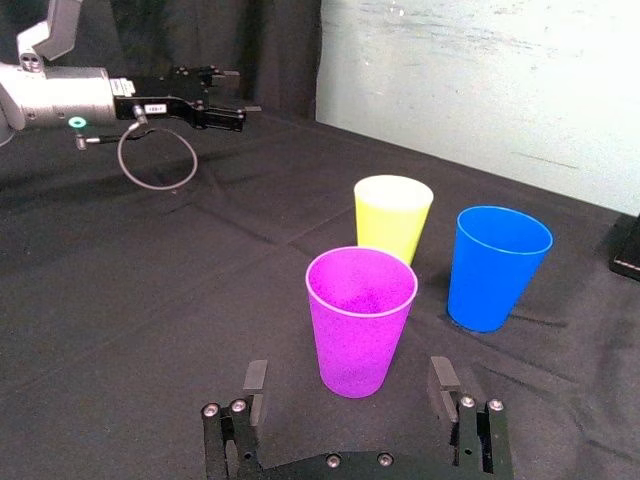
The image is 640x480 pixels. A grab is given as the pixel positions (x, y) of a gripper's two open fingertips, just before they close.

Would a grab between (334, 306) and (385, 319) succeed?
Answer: No

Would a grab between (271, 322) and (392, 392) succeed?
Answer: No

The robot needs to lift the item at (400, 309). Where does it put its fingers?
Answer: [[289, 307], [427, 323]]

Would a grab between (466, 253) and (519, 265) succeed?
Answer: No

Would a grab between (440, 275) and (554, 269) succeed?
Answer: Yes

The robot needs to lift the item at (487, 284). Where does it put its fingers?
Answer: [[436, 245], [554, 280]]

